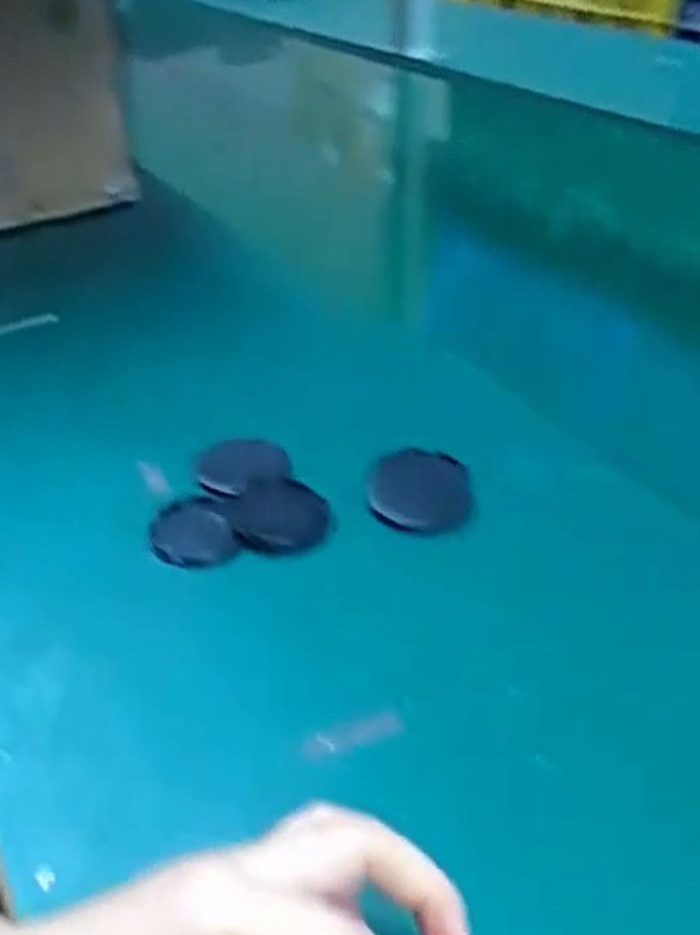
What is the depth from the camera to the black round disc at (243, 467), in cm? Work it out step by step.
Opposite edges: (197, 481), (286, 451)
Physical size parallel to the image plane ≈ 5.0 cm
Size in pixels = √((286 − 197)² + (481 − 451)²) = 94 px
Focal length ≈ 950 px
Distance = focal length × physical size / size in pixels = 950 × 5.0 / 94 = 50.5 cm
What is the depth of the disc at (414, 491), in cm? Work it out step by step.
Opposite edges: (366, 491), (473, 491)
Physical size parallel to the image plane ≈ 5.5 cm
Size in pixels = 473 − 366 = 107 px
Distance = focal length × physical size / size in pixels = 950 × 5.5 / 107 = 48.8 cm
